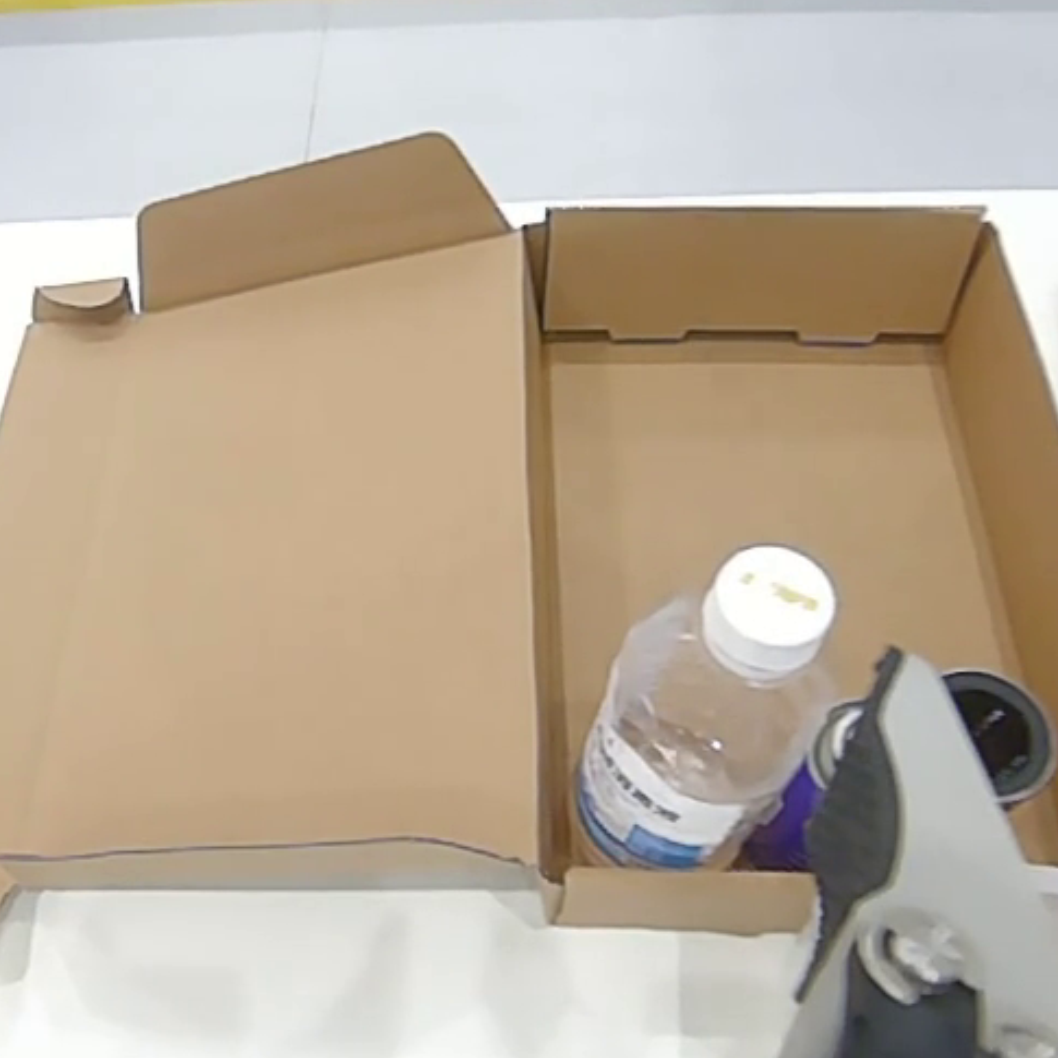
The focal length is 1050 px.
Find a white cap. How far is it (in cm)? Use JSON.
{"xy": [773, 598], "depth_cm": 26.3}
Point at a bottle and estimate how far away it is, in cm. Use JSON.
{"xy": [714, 703], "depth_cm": 28.8}
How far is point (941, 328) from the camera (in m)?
0.51
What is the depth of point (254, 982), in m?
0.41
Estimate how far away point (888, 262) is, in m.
0.49
